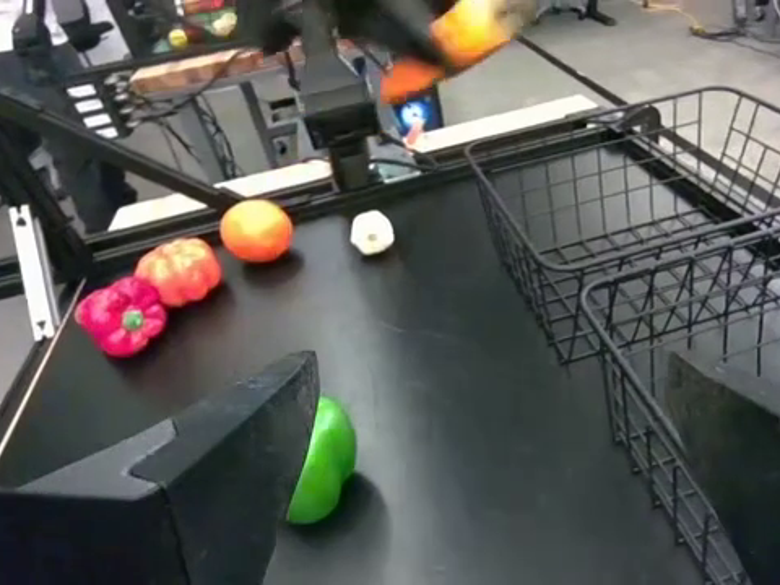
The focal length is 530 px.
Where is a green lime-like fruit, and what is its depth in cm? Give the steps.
Location: (330, 463)
Edge pixels: (312, 522), (343, 409)
Size in pixels = √((343 - 312)² + (522 - 409)²) = 117 px
True size ≈ 7.1 cm
Distance = focal length · true size / size in pixels = 530 · 7.1 / 117 = 32.2 cm
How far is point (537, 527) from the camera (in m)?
0.33
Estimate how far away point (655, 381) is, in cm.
40.7
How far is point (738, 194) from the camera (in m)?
0.56
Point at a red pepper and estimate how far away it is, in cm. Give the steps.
Location: (121, 314)
Edge pixels: (96, 341), (151, 286)
Size in pixels = √((151 - 96)² + (341 - 286)²) = 78 px
True size ≈ 7.1 cm
Distance = focal length · true size / size in pixels = 530 · 7.1 / 78 = 48.2 cm
